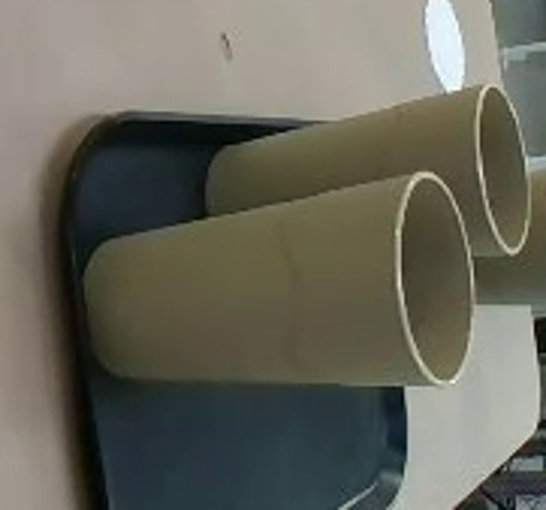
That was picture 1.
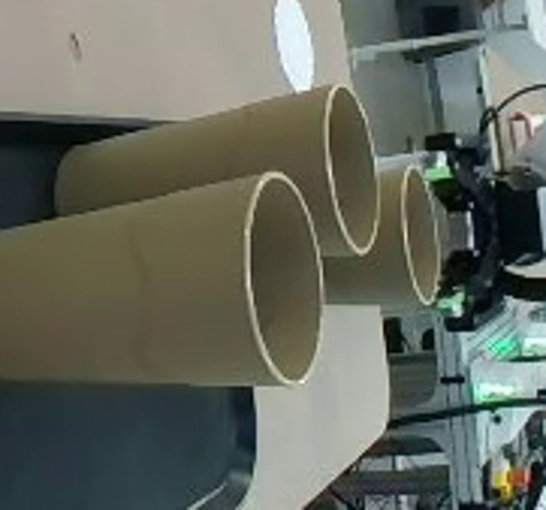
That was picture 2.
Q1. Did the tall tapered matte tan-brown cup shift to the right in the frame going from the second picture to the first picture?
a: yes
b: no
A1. a

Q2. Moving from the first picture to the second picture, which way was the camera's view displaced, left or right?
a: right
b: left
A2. a

